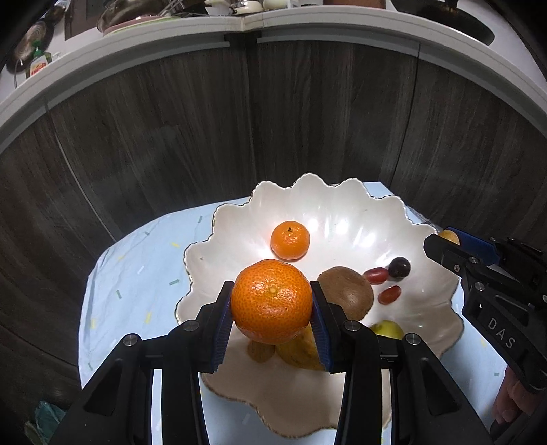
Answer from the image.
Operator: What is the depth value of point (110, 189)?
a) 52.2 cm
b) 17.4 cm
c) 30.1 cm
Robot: c
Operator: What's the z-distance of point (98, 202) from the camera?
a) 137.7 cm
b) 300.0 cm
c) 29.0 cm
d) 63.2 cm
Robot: c
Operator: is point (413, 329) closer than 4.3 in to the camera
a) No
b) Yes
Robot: a
